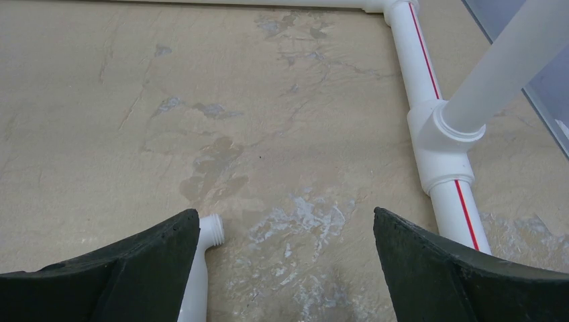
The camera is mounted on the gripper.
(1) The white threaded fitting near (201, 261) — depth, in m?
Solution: It's 0.168 m away.
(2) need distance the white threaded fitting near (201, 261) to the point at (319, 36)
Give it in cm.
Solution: Estimated: 24.1 cm.
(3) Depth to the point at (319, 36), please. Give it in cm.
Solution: It's 29.6 cm away.
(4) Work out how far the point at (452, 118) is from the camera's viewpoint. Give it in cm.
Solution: Its depth is about 18.0 cm.
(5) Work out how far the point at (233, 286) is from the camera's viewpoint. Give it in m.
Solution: Roughly 0.178 m.
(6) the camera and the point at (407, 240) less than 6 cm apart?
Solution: Nope
